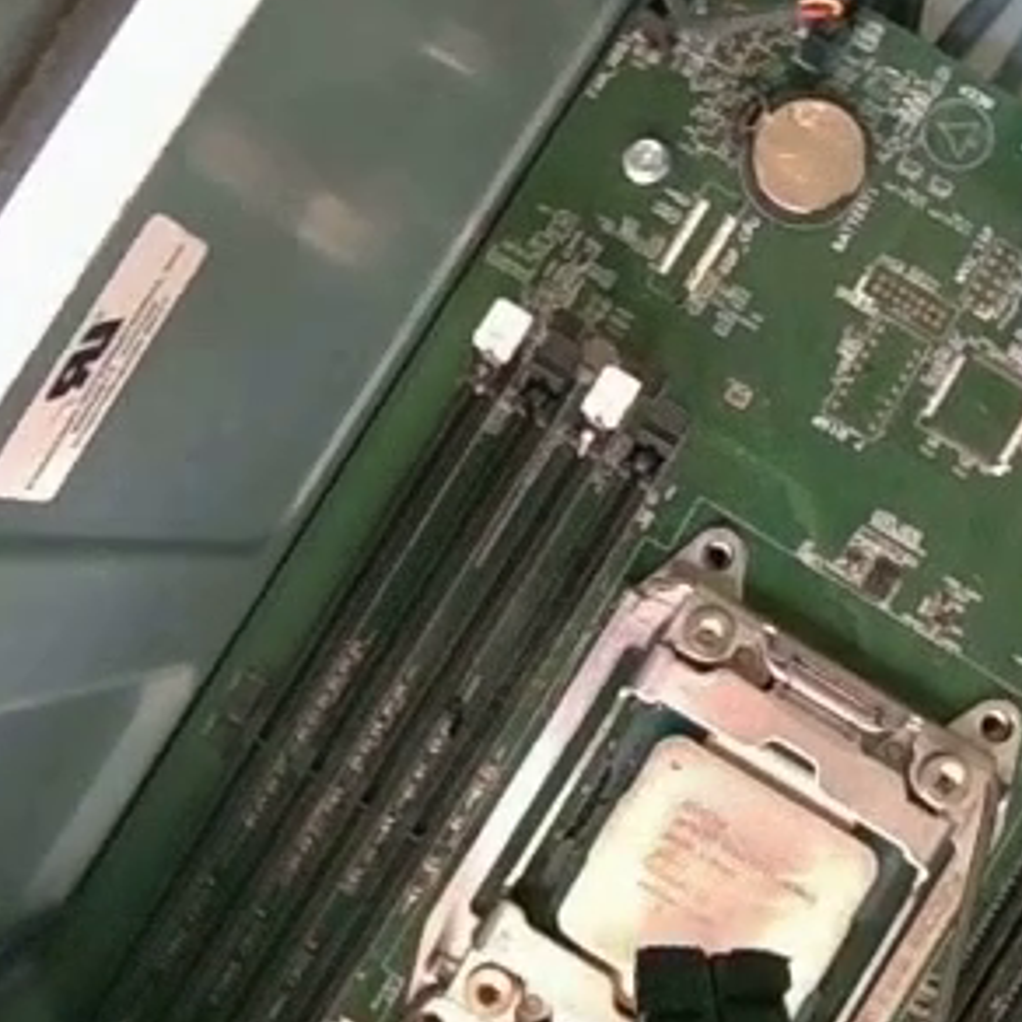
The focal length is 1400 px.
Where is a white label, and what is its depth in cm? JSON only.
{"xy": [92, 372], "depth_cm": 13.1}
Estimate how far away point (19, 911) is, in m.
0.225
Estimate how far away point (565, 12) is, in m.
0.217
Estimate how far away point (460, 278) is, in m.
0.243
